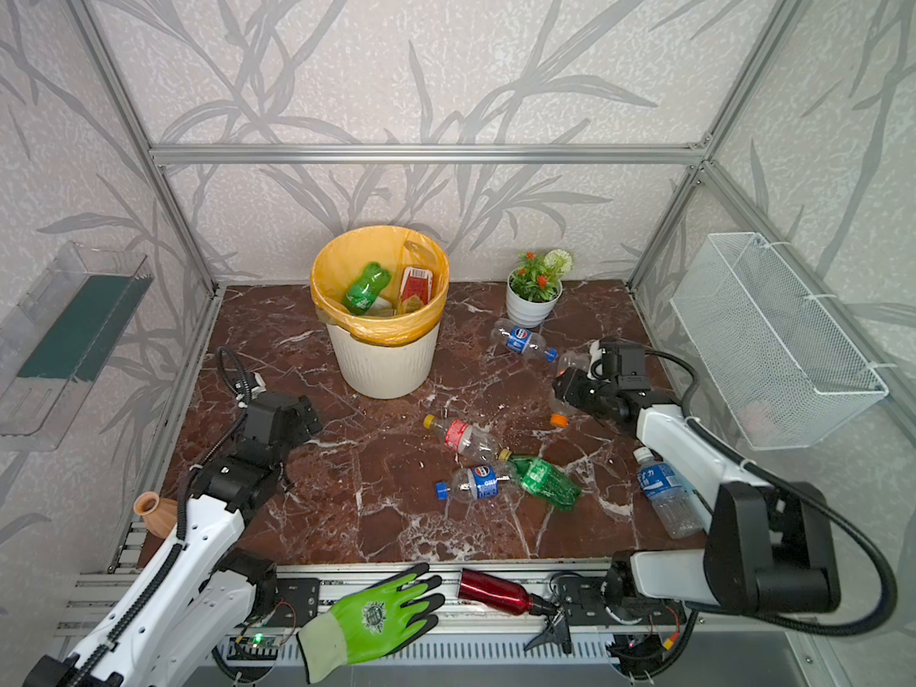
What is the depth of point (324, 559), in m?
0.80
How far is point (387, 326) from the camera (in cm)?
77.7
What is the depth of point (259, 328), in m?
1.14
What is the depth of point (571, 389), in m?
0.82
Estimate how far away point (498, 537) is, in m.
0.82
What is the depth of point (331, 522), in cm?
83.6
